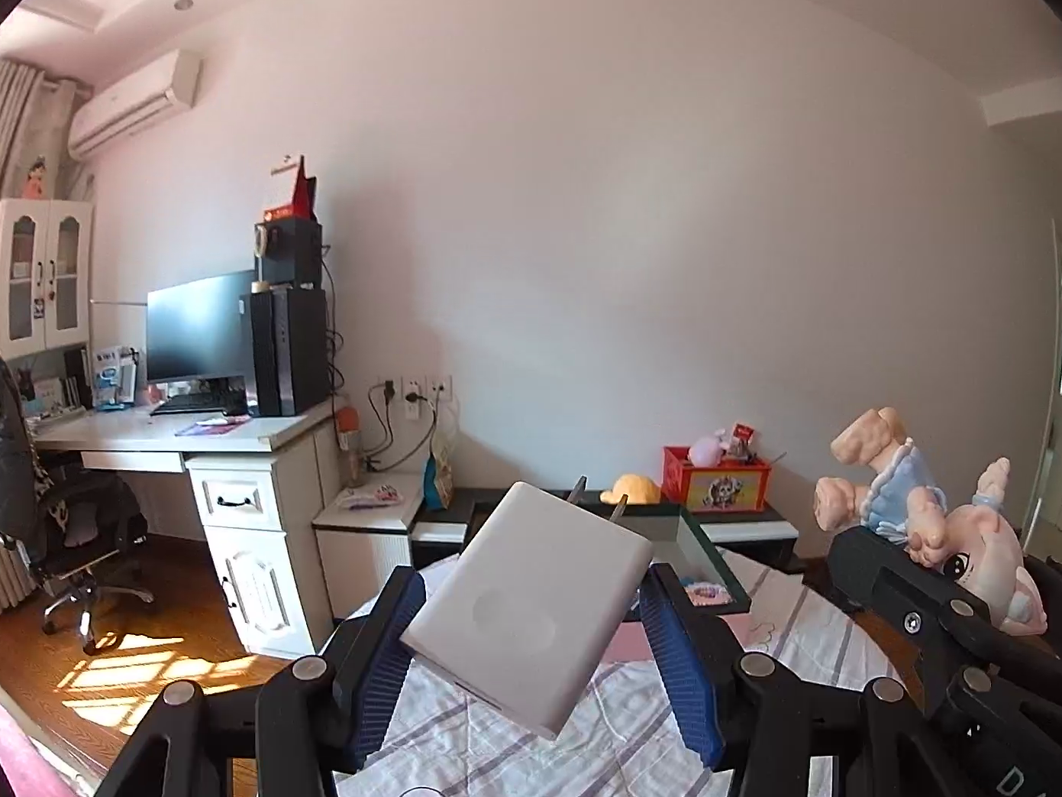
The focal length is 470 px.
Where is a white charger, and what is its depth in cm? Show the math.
Pixel: (523, 620)
Edges: (457, 562), (607, 645)
Size in pixels = √((607 − 457)² + (645 − 562)²) = 171 px
Real size ≈ 3.7 cm
Distance = focal length × real size / size in pixels = 470 × 3.7 / 171 = 10.2 cm
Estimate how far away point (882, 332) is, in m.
1.48
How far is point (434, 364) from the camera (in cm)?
152.6
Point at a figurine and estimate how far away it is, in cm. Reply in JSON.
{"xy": [896, 490], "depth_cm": 9.3}
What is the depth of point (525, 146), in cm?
132.8
